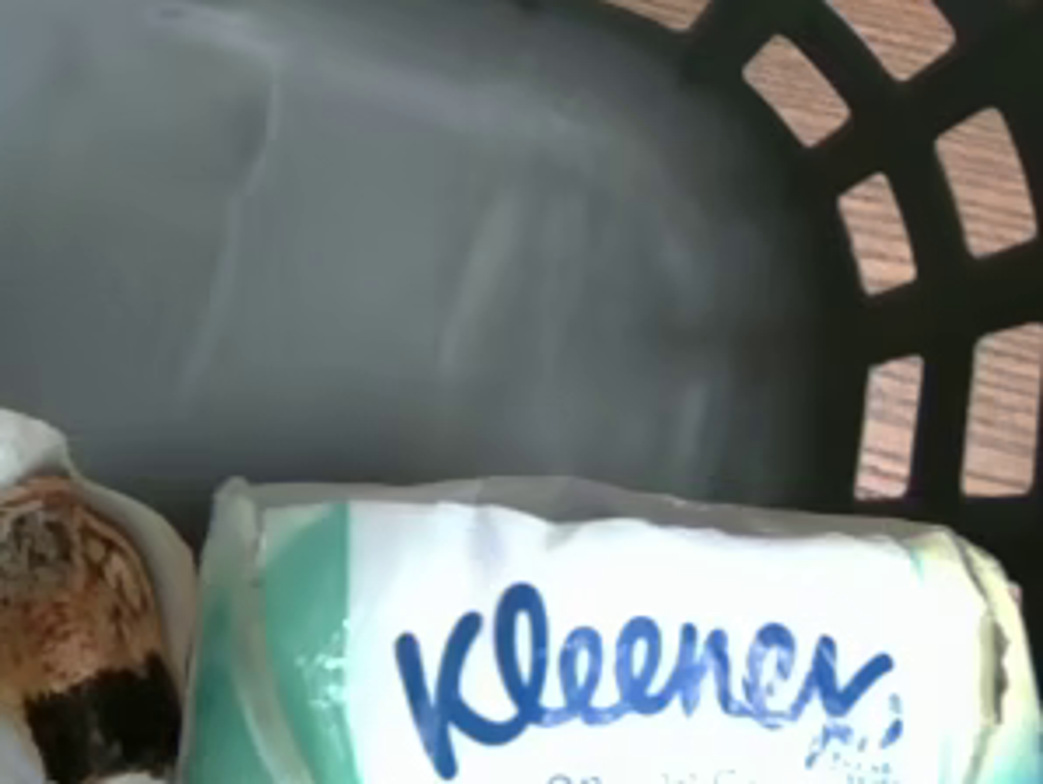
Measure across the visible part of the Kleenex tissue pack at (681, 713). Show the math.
Real size: about 5.1 cm
Opposite edges: (189, 716), (1036, 712)
Size in pixels = sqrt((1036 - 189)^2 + (716 - 712)^2) = 847 px
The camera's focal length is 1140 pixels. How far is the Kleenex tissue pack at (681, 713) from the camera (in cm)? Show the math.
Distance from the camera = focal length * real size / size in pixels = 1140 * 5.1 / 847 = 6.9 cm
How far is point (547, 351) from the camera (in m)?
0.186
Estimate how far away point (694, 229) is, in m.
0.189
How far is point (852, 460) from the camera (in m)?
0.168
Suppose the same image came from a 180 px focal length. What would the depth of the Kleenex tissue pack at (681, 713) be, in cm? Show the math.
Distance from the camera = focal length * real size / size in pixels = 180 * 5.1 / 847 = 1.1 cm
